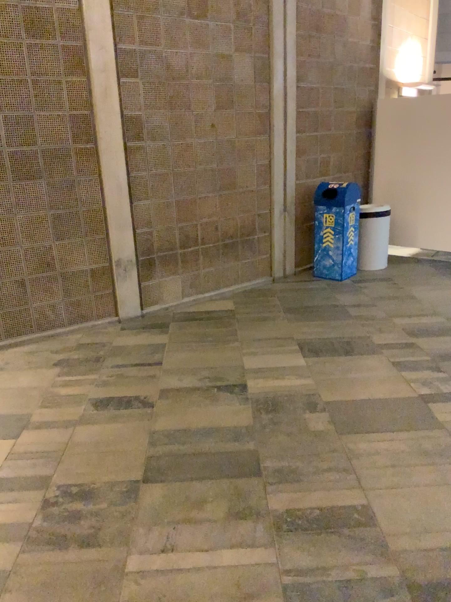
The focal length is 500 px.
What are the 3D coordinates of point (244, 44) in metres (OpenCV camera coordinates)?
(0.19, -2.41, 4.80)

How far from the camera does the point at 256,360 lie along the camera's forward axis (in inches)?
147

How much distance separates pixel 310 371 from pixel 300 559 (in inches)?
64.7

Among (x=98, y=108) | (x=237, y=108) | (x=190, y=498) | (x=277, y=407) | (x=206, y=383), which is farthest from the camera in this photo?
(x=237, y=108)

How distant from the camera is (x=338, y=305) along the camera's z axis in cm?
471

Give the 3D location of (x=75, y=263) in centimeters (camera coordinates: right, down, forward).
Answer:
(-129, -27, 428)

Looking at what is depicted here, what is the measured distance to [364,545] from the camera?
6.60ft

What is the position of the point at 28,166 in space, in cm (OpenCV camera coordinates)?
(-154, -100, 390)

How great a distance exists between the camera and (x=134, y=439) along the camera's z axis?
2.80 metres

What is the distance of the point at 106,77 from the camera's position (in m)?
4.04

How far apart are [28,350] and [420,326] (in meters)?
3.24

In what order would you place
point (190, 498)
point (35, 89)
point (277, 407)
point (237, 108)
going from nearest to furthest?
point (190, 498)
point (277, 407)
point (35, 89)
point (237, 108)

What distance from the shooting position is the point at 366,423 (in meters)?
2.84

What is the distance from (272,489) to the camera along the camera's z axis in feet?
7.72

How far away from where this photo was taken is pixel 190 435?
283 cm

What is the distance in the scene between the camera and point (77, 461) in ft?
8.59

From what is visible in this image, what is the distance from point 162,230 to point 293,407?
231cm

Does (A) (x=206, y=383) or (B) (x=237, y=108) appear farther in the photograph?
(B) (x=237, y=108)

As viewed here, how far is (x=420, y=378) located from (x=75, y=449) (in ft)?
7.29

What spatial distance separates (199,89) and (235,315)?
6.94 feet

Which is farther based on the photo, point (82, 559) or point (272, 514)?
point (272, 514)

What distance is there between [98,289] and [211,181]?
153 centimetres
